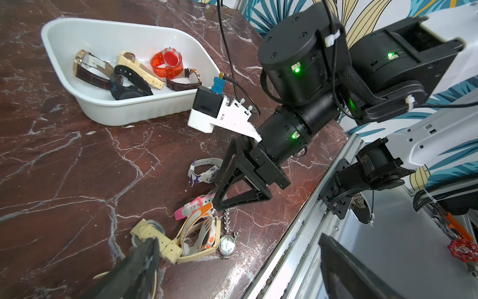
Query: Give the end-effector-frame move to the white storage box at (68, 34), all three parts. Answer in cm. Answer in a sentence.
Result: Travel 25.5 cm left, 11.8 cm up and 23.4 cm forward.
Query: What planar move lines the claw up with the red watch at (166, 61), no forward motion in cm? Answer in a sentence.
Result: Move 15.3 cm left and 8.2 cm up to align with the red watch at (166, 61).
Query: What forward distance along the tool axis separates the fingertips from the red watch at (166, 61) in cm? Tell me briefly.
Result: 33.4 cm more.
